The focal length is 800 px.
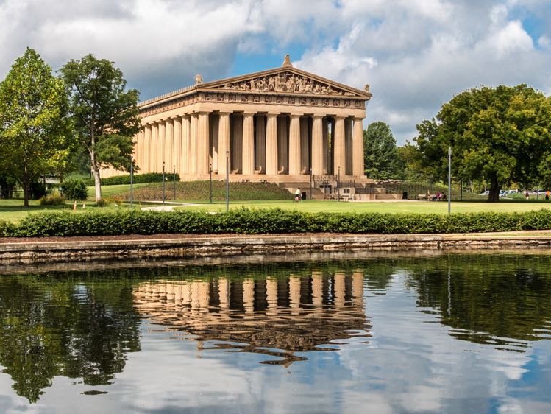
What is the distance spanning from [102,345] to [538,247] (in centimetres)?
2563

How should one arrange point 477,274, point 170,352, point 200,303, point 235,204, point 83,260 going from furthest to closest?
point 235,204 → point 83,260 → point 477,274 → point 200,303 → point 170,352

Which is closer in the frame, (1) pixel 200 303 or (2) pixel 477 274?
(1) pixel 200 303

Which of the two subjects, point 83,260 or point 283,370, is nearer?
point 283,370

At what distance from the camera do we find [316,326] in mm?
15746

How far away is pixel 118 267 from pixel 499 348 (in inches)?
665

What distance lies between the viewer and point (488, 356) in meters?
13.1

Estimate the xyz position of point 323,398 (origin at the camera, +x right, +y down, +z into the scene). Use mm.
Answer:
(661, 2639, 10982)

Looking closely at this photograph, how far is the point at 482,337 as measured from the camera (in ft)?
47.8

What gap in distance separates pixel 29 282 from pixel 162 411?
46.5ft

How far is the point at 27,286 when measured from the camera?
74.4 ft

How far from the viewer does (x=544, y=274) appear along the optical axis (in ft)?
80.1

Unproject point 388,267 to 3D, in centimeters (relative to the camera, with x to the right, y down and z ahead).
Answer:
(389, 206, 2716)

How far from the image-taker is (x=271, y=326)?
51.7 feet

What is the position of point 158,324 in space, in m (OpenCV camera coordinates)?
(-2.37, 2.38, 16.25)

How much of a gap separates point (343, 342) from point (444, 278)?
10.2 metres

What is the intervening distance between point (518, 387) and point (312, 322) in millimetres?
5644

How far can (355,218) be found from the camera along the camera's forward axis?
37.8 metres

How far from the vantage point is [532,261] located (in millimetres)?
28545

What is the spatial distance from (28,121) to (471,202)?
4303 centimetres

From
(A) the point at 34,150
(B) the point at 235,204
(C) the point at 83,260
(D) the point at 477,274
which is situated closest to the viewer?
(D) the point at 477,274

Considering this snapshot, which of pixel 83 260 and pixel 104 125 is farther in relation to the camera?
pixel 104 125

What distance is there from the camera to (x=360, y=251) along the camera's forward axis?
34.2 meters
